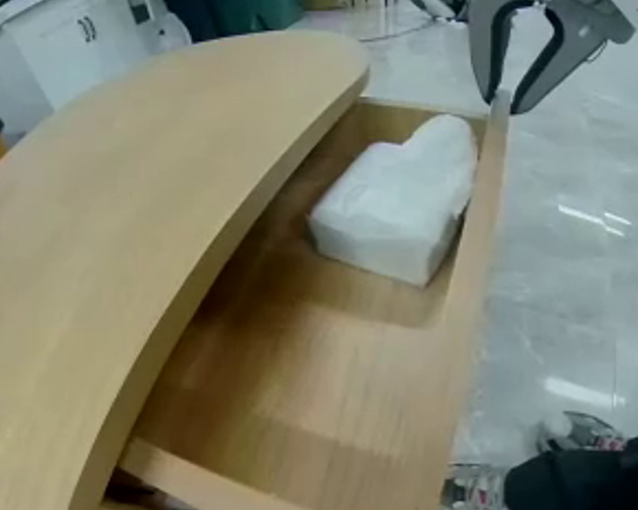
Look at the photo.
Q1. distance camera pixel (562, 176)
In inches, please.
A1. I'd estimate 35.0 inches.

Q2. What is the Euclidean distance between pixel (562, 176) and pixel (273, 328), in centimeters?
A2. About 106.1 centimeters apart.

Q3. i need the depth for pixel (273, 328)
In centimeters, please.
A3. I'd say 21.0 centimeters.

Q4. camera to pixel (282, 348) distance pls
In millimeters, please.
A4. The camera is 200 millimeters from pixel (282, 348).

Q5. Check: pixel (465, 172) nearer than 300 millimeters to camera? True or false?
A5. True.

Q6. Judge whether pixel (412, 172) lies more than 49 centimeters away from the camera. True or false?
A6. False.

